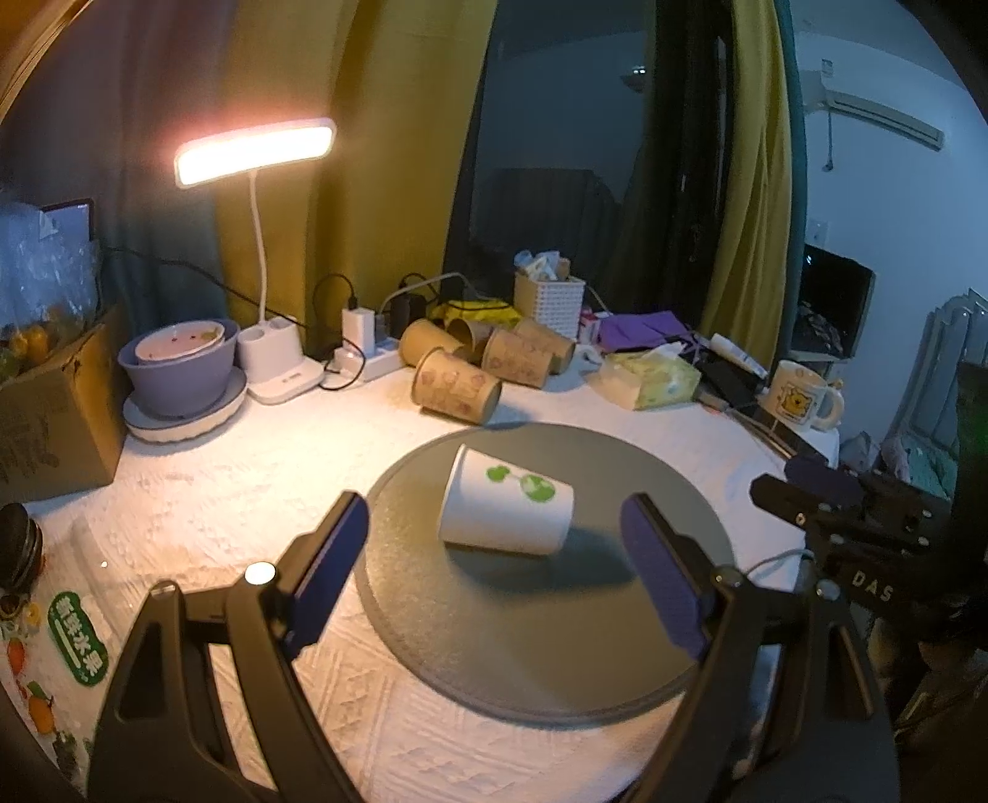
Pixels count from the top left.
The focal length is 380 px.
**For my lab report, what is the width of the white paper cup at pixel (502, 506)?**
about 5.7 cm

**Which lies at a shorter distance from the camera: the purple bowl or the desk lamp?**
the purple bowl

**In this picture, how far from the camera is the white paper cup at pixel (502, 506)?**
about 22.3 cm

